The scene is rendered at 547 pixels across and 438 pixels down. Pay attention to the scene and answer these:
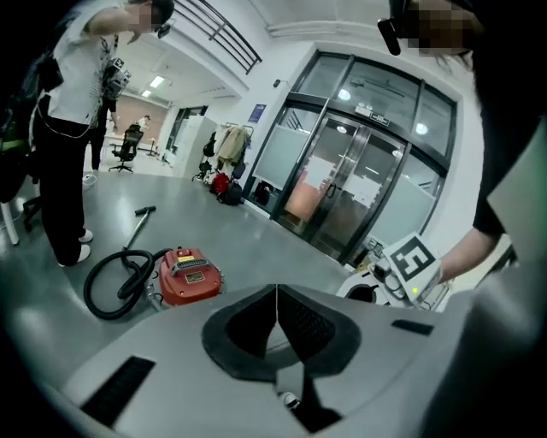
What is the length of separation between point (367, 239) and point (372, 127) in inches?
77.22

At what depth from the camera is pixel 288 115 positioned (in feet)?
7.768

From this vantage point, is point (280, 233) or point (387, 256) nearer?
point (387, 256)

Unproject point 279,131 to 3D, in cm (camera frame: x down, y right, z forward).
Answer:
(-190.8, 8.0, 246.5)

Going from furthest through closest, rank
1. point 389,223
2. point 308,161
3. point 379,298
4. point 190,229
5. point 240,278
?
point 308,161
point 389,223
point 190,229
point 240,278
point 379,298

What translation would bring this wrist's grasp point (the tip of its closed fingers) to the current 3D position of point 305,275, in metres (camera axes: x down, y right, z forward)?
(0.621, 0.352, 1.336)

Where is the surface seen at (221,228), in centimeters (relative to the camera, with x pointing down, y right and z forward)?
(11.8, -67.8, 155.9)

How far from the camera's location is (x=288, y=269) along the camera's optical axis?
4.658 ft

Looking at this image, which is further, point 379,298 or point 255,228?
point 255,228

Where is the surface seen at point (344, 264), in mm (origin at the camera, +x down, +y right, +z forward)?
(818, 1239, 2098)

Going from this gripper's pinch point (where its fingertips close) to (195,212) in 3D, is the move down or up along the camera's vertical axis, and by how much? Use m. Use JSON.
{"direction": "up", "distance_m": 0.147}

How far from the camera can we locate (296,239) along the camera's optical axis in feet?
7.705

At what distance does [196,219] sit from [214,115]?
3.418 metres

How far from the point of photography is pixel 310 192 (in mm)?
2311

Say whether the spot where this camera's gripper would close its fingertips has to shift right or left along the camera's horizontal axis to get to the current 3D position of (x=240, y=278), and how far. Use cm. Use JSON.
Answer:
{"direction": "left", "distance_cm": 30.0}

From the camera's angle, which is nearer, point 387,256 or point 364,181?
point 387,256

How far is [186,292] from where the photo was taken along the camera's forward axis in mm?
320

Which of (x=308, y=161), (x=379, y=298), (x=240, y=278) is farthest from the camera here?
(x=308, y=161)

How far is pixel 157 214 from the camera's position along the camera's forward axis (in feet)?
3.759

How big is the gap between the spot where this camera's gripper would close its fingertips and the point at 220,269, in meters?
1.062

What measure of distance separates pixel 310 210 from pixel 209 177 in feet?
7.230

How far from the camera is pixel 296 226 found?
8.233 feet

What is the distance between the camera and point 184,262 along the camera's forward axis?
1.251 feet

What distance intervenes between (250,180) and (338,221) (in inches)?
80.56

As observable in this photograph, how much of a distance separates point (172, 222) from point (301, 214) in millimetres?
2053

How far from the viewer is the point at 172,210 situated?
1.345m

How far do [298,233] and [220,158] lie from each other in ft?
6.927
